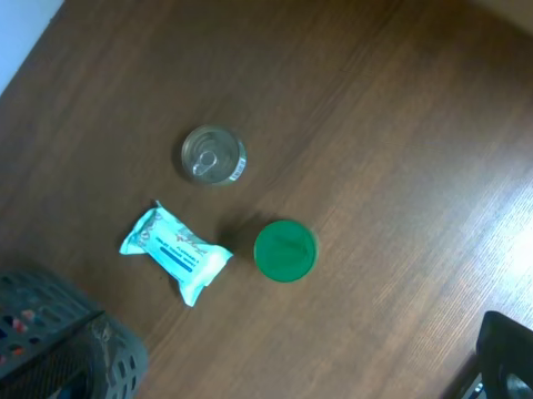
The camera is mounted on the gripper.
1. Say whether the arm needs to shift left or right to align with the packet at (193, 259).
Left
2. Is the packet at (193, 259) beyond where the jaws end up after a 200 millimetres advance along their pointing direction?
Yes
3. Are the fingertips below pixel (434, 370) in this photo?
No
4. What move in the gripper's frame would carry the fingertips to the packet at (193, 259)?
Left: 129 millimetres, down: 178 millimetres and forward: 295 millimetres
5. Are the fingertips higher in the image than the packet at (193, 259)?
No
